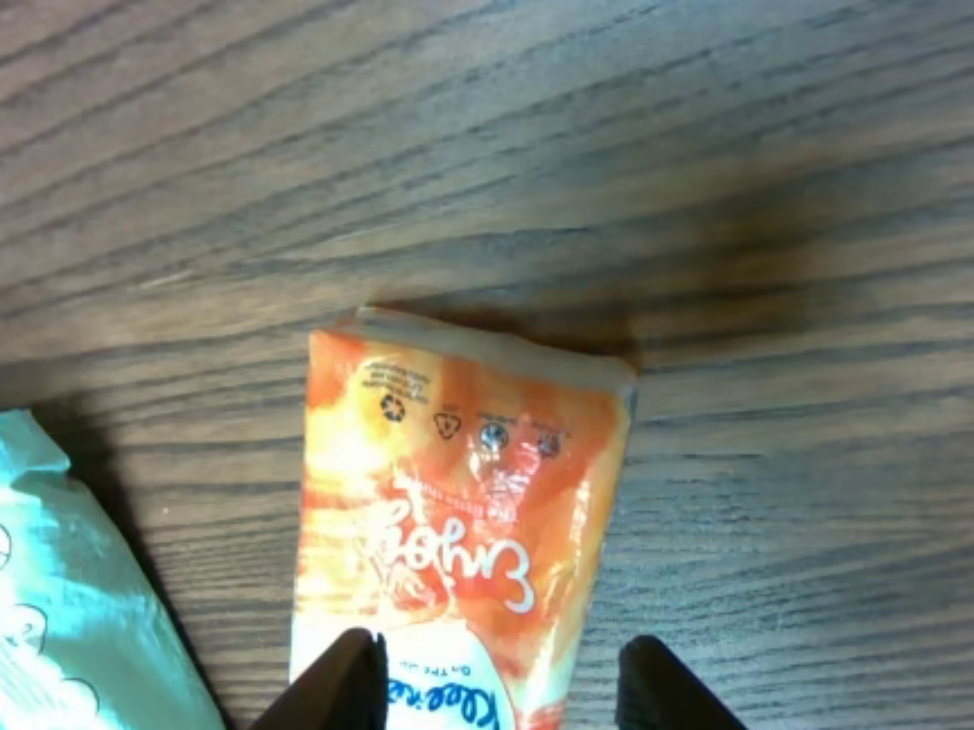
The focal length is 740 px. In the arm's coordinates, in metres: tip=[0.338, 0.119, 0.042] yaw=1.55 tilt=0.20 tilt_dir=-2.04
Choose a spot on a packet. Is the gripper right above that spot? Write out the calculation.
Packet: pixel (466, 421)
Where the gripper would land: (534, 576)
Offset right in the image ≈ -0.011 m
Offset up in the image ≈ 0.024 m
Image right, in the arm's axes = (cos(yaw), sin(yaw)) = (cos(1.55), sin(1.55)) = (0.021, 1.000)
Image up, in the arm's axes = (-sin(yaw), cos(yaw)) = (-1.000, 0.021)
Move = offset right × image right + offset up × image up = -0.011 × (0.021, 1.000) + 0.024 × (-1.000, 0.021) = (-0.024, -0.010) m
Target = tip + move = (0.338, 0.119) + (-0.024, -0.010) = (0.314, 0.109) m
Distance to move = √((-0.024)² + (-0.010)²) = 0.026 m
Lined up (within 0.02 m)? 0.026 ≥ 0.02, so no
